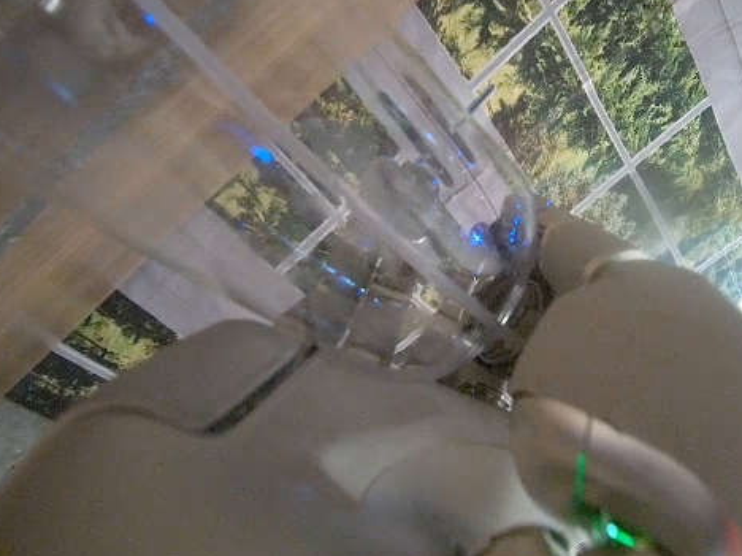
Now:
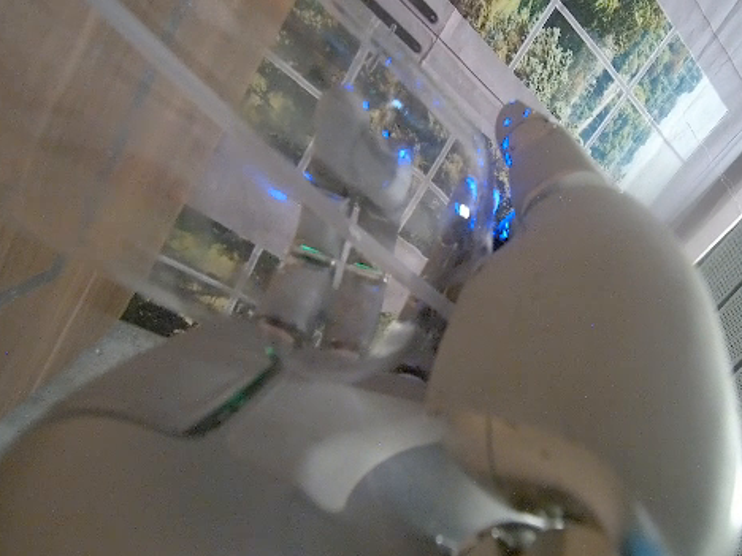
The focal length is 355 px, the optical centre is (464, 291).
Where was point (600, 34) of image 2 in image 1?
[672, 212]
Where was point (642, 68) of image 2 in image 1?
[711, 258]
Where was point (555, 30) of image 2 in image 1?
[622, 197]
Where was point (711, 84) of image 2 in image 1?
out of view
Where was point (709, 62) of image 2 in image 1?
out of view
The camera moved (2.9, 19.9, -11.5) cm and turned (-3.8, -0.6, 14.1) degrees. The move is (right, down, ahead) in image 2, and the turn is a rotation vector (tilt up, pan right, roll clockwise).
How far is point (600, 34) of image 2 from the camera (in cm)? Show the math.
Same point in image 1: (672, 212)
Lens distortion: small, but non-square pixels can throw off triangulation
Depth ≈ 59.6 cm
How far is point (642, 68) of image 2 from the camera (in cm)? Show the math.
Same point in image 1: (711, 258)
Lens distortion: small, but non-square pixels can throw off triangulation
Depth ≈ 63.2 cm
